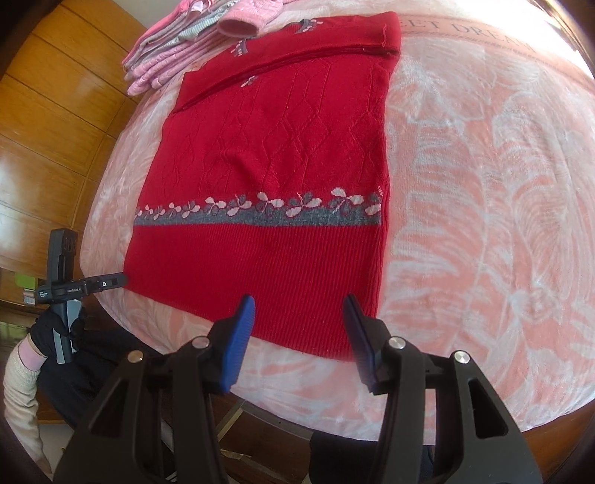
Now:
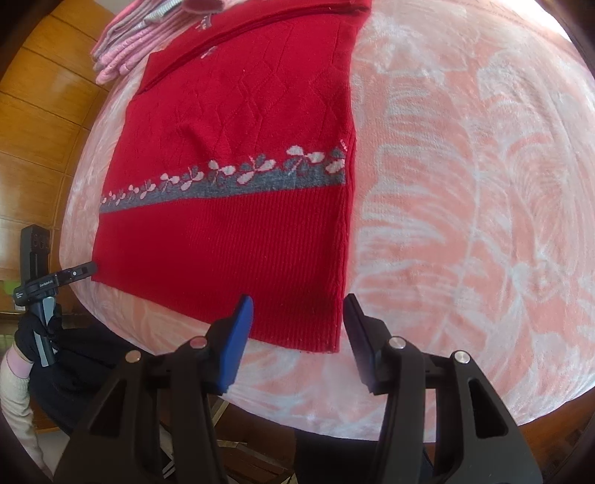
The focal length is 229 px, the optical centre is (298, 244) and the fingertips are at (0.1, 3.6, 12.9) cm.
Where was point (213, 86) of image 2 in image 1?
[256, 118]
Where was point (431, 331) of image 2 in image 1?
[443, 346]
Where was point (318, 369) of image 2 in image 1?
[348, 375]
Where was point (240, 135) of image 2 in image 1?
[288, 172]
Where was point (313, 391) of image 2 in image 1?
[343, 395]
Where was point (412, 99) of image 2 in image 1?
[437, 149]
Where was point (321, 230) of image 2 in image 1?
[360, 262]
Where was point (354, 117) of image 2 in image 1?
[388, 165]
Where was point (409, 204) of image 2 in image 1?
[430, 243]
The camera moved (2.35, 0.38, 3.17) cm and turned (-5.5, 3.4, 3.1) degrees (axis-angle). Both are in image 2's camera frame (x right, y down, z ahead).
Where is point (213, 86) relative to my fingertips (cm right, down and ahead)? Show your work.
Same point in image 1: (256, 118)
Lens distortion: too large to triangulate
Depth by eye: about 21.2 cm
Right of the camera: about -10.3 cm
Down from the camera: about -18.9 cm
Offset = (right, down, depth) - fingertips = (-10.3, -18.9, 21.2) - (0.1, 3.6, 12.9) = (-10.4, -22.5, 8.3) cm
If I closed now, would that point be between the fingertips? no
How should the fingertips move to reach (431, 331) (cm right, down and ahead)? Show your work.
Same point in image 1: (443, 346)
Lens distortion: too large to triangulate
Depth by eye: about 11.7 cm
Right of the camera: about 8.2 cm
Down from the camera: about 5.4 cm
Offset = (right, down, depth) - fingertips = (8.2, 5.4, 11.7) - (0.1, 3.6, 12.9) = (8.1, 1.8, -1.2) cm
If I closed now, would that point be between the fingertips? no
